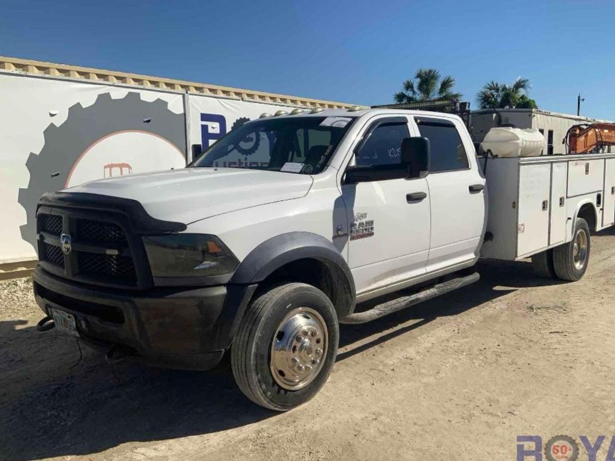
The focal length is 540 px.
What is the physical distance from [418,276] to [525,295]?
2377 millimetres

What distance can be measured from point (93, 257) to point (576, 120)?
2133 cm

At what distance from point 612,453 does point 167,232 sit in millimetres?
2854

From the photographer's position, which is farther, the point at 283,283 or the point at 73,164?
the point at 73,164

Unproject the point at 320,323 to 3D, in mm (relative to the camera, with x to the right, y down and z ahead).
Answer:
(89, 639, 3709)

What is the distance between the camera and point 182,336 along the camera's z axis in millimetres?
3095

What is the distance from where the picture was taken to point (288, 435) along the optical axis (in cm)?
332

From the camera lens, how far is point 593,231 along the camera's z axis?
7.88 metres

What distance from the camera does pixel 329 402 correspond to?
374cm

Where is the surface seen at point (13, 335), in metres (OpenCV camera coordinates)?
(-2.82, 1.01, 5.24)

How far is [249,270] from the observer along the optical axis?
3.23 meters

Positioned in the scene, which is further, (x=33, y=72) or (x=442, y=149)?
(x=33, y=72)

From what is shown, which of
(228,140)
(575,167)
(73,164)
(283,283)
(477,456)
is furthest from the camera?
(73,164)

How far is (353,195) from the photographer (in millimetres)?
4034

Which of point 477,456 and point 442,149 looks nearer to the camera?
point 477,456

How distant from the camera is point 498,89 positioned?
138ft

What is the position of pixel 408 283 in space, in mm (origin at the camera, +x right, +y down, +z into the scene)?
(872, 459, 4644)

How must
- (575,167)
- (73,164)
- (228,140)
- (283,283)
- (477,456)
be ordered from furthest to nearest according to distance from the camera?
(73,164) > (575,167) > (228,140) > (283,283) > (477,456)

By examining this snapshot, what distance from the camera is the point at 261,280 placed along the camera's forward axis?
10.7 feet

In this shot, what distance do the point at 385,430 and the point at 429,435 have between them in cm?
27

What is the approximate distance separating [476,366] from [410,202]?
145cm

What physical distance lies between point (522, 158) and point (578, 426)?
3.16 m

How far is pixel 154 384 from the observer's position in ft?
13.3
